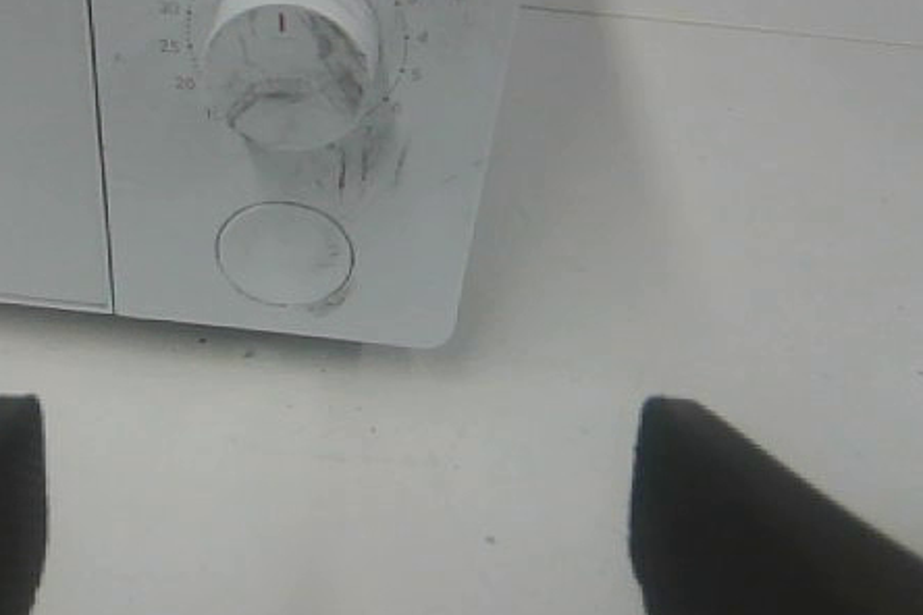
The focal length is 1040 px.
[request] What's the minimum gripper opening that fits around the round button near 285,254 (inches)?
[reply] 1.4
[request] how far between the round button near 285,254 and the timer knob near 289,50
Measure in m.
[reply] 0.072
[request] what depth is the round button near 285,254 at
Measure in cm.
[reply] 26.8
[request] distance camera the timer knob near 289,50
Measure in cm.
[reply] 21.2
